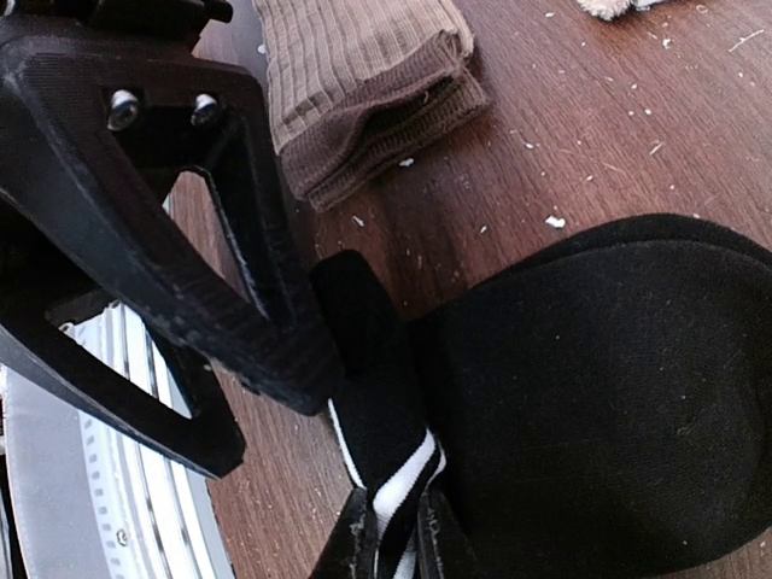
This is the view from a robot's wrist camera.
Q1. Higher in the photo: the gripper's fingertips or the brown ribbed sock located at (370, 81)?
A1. the brown ribbed sock located at (370, 81)

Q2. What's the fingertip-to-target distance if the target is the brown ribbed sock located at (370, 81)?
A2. 5.0 inches

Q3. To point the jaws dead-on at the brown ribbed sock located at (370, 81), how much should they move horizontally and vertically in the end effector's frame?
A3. 0.3 inches to the left and 3.9 inches up

